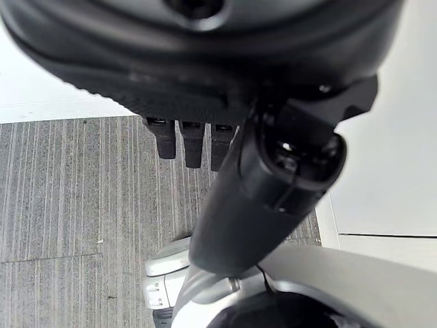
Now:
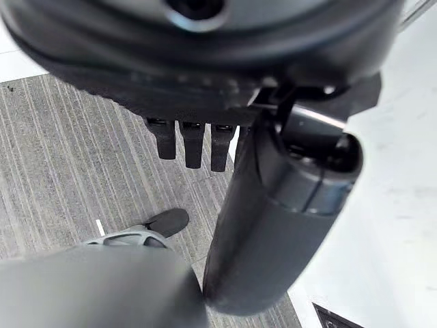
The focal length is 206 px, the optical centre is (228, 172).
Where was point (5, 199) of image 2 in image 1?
[118, 214]
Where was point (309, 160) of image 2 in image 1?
on the gripper
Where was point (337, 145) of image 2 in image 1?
on the gripper
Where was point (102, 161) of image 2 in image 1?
[197, 199]
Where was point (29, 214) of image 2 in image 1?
[132, 232]
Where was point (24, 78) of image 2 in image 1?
hidden
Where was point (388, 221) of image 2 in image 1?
out of view
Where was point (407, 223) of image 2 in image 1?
out of view
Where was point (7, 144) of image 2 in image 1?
[130, 167]
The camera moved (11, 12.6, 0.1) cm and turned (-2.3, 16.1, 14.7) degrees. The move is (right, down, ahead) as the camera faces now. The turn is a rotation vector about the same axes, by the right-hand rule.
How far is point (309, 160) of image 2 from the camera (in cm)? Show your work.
Match in image 1: it moves with the camera, so can't triangulate
Estimated depth ≈ 4.9 cm
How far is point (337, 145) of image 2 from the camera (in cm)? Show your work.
Match in image 1: it moves with the camera, so can't triangulate
Estimated depth ≈ 5.4 cm
